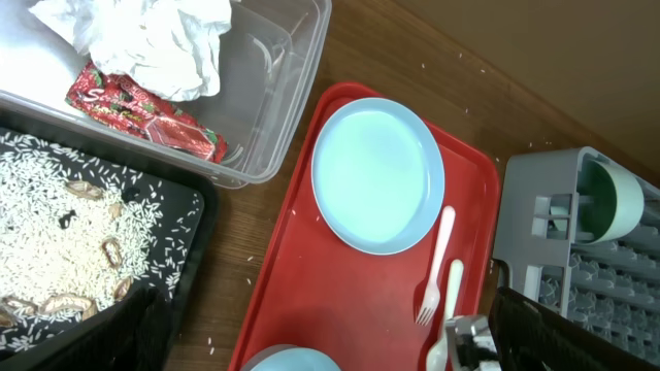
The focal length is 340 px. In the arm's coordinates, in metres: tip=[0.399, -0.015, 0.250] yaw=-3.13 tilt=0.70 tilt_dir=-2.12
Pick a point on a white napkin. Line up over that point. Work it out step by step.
White napkin: pixel (150, 39)
Where the gripper would land: (222, 248)
Offset right in the picture ≈ -0.073 m
Offset up in the picture ≈ 0.179 m
Picture right, in the arm's axes = (cos(yaw), sin(yaw)) = (cos(-3.13), sin(-3.13)) = (-1.000, -0.012)
Picture up, in the arm's axes = (-sin(yaw), cos(yaw)) = (0.012, -1.000)
Move = offset right × picture right + offset up × picture up = -0.073 × (-1.000, -0.012) + 0.179 × (0.012, -1.000) = (0.075, -0.178) m
Target = tip + move = (0.399, -0.015) + (0.075, -0.178) = (0.474, -0.193) m
Distance to move = √(0.075² + (-0.178)²) = 0.193 m
Lined up before moving (within 0.02 m)? 0.193 ≥ 0.02, so no
